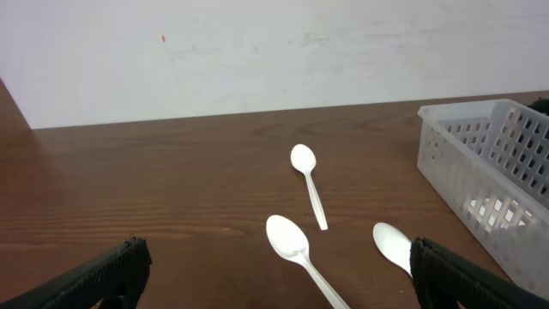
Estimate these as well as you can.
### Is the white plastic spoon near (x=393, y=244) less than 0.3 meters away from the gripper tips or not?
yes

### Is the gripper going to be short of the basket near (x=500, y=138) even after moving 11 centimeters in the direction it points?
yes

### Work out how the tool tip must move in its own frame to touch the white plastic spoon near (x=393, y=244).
right by 0.122 meters, down by 0.137 meters, forward by 0.147 meters

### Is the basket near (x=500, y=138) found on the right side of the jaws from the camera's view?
yes

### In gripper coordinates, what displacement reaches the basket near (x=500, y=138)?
right by 0.305 meters, down by 0.072 meters, forward by 0.277 meters

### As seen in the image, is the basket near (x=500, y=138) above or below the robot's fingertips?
above

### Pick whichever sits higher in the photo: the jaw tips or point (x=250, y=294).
the jaw tips

